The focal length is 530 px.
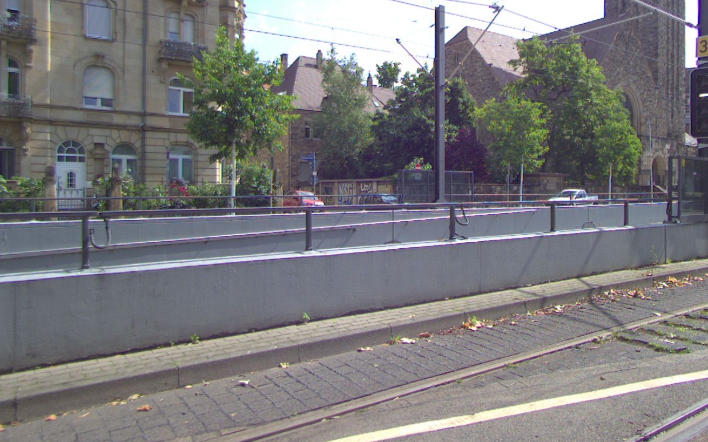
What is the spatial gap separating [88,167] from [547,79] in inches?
1281

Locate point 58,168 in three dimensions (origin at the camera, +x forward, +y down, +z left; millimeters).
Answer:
(27953, -2637, 15092)

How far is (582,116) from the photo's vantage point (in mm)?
43178

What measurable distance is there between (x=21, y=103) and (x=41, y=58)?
2438 mm

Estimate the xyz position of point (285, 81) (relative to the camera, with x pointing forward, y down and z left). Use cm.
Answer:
(5812, -1480, 749)

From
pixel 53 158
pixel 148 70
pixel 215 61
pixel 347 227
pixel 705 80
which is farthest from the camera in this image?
pixel 148 70

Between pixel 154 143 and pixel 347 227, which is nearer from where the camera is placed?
pixel 347 227

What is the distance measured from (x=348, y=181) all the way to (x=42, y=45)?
81.3 feet

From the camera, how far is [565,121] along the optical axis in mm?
43887

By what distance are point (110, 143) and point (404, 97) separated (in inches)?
994

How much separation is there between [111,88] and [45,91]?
10.00 ft

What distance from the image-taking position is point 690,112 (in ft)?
33.1

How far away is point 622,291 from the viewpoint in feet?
23.6

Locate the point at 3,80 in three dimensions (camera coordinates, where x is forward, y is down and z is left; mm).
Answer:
(26372, -6580, 16992)

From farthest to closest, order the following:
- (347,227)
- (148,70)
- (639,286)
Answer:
1. (148,70)
2. (347,227)
3. (639,286)

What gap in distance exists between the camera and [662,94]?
205ft

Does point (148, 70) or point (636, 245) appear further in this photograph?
point (148, 70)

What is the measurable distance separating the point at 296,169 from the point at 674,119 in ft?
158

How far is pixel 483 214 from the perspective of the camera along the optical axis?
18.1 metres

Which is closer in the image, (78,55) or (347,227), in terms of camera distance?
(347,227)

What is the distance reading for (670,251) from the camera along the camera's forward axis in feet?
31.0

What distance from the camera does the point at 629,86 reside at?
58.7 meters

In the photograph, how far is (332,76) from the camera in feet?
171
